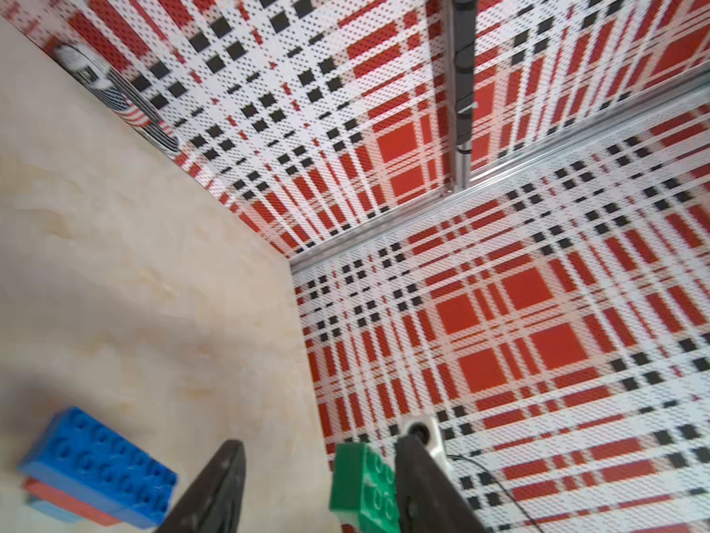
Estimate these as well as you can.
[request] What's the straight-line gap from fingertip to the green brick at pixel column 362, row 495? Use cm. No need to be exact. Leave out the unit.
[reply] 9
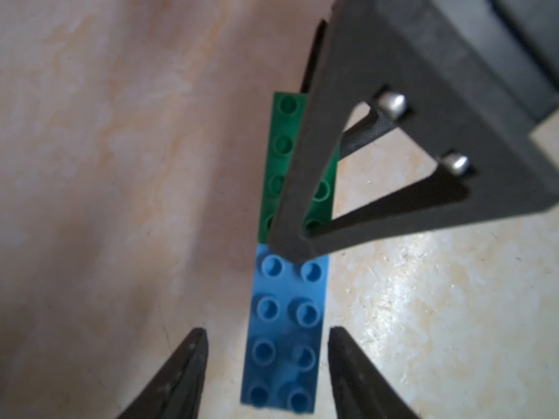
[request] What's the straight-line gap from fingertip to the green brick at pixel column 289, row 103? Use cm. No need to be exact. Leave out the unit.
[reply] 9
